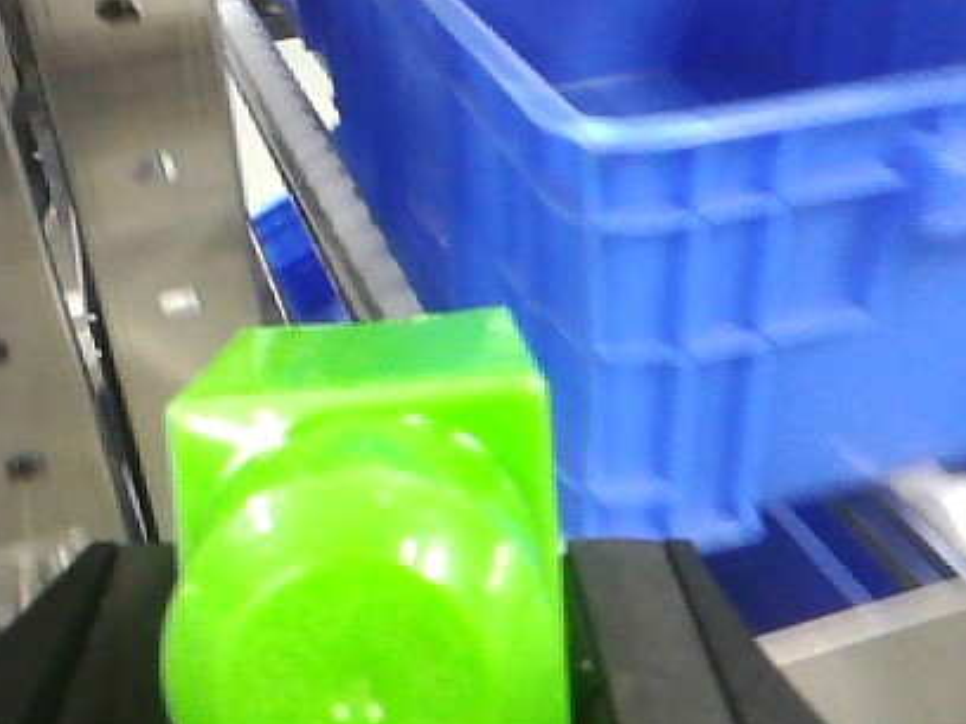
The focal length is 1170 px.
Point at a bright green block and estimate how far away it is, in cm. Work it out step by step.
Position in the image: (363, 670)
Endpoints: (169, 622), (561, 603)
Size in pixels = sqrt((561 - 169)^2 + (622 - 603)^2) = 392 px
True size ≈ 3.0 cm
Depth = focal length * true size / size in pixels = 1170 * 3.0 / 392 = 9.0 cm
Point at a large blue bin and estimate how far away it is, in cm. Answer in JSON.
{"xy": [784, 114], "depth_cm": 33.8}
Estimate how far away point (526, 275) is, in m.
0.418
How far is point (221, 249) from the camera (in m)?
0.362
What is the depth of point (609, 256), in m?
0.366
